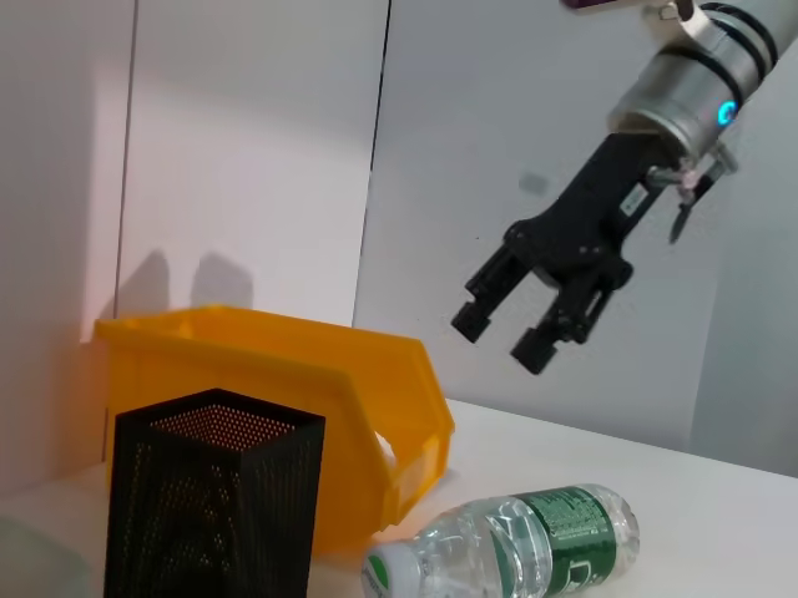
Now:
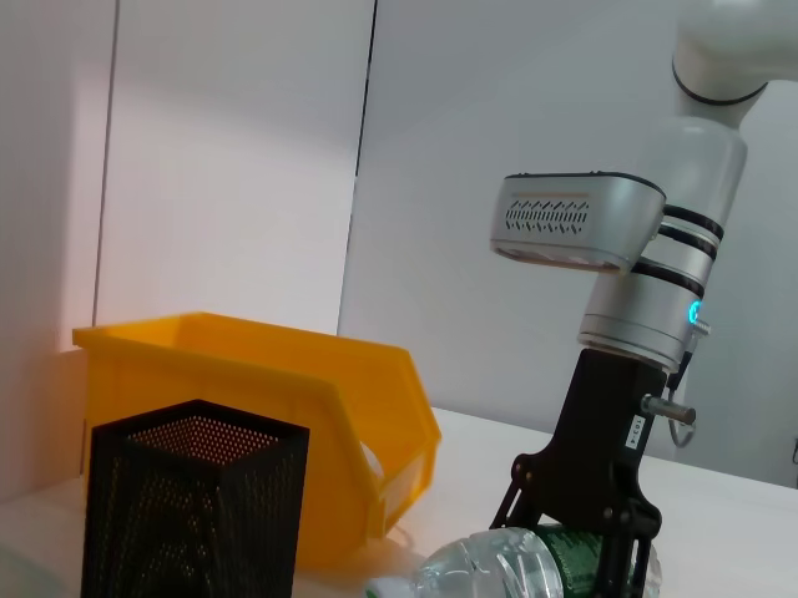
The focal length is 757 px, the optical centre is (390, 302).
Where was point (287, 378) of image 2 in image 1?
[303, 368]
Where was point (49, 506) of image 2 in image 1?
[72, 493]
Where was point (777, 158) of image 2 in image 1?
[796, 149]
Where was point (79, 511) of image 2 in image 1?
[101, 497]
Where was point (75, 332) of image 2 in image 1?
[97, 323]
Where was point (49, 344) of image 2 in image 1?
[72, 335]
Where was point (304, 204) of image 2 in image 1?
[320, 198]
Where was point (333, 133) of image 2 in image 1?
[348, 127]
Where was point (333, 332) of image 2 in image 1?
[348, 323]
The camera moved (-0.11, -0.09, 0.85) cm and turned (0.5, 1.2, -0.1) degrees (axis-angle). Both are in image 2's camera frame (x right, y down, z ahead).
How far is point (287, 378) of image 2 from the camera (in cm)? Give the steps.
Same point in image 1: (303, 368)
Lens distortion: small
With the camera's turn undone = (303, 368) rotated by (-0.5, -1.2, 0.1) degrees = (287, 375)
Disparity in y = 375 − 378 = -3 px, too small to triangulate
Depth by eye ≈ 44.4 cm
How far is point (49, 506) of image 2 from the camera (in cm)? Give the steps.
Same point in image 1: (72, 493)
Lens distortion: small
With the camera's turn undone = (72, 493) rotated by (-0.5, -1.2, 0.1) degrees = (52, 501)
Disparity in y = 501 − 506 = -5 px, too small to triangulate
Depth by eye ≈ 51.3 cm
